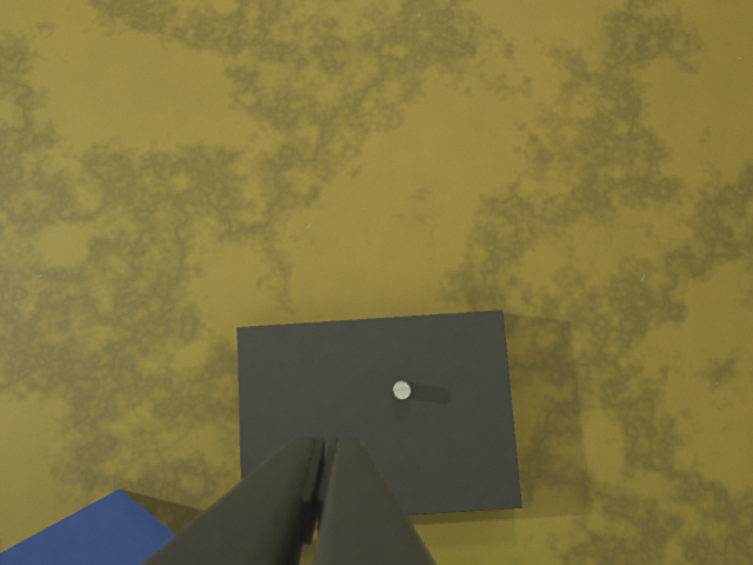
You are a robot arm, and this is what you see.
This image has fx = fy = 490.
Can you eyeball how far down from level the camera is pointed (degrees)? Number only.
83
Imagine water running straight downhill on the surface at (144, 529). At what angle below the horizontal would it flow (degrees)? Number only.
90
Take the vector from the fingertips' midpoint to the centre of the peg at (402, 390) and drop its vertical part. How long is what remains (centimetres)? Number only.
2
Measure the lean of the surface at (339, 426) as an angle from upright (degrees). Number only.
90
